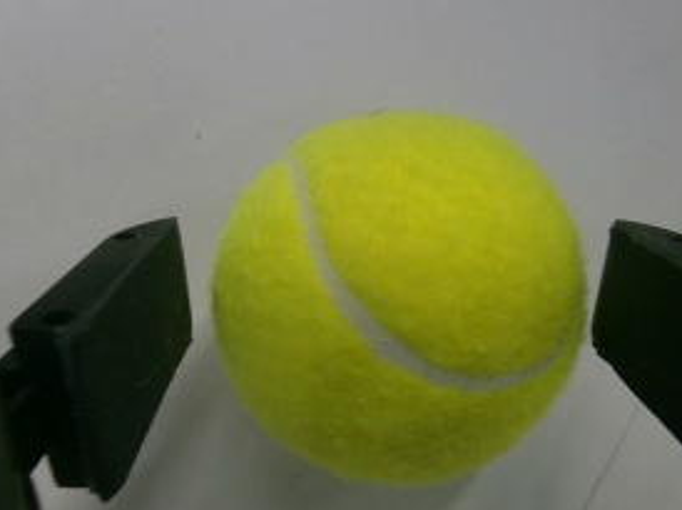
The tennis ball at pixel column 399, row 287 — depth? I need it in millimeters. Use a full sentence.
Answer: The range from the camera to the tennis ball at pixel column 399, row 287 is 70 millimeters.
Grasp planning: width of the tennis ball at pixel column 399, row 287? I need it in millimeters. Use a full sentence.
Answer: For the tennis ball at pixel column 399, row 287, the width is 53 millimeters.
